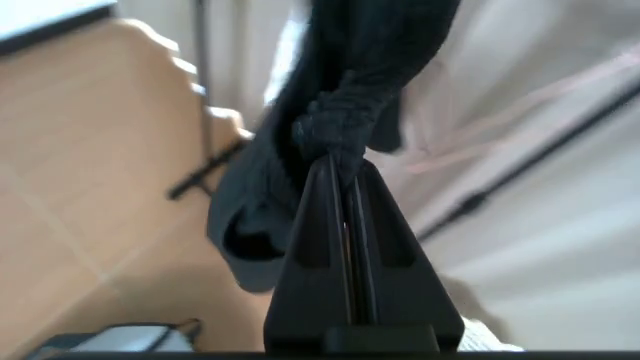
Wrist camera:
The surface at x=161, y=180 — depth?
1.34 metres.
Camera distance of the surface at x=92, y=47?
1.59 metres.
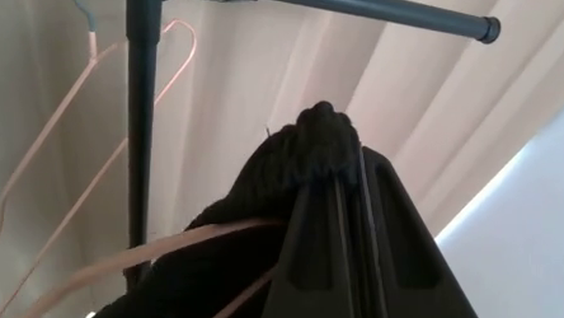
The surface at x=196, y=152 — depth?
0.81 metres.
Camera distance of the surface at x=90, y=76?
0.61 metres.
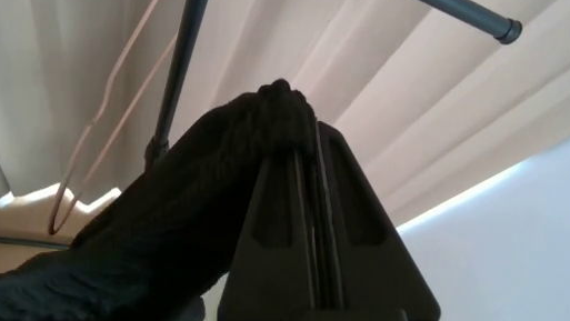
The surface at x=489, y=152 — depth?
1.00 metres.
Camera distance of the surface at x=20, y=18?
0.64 metres.
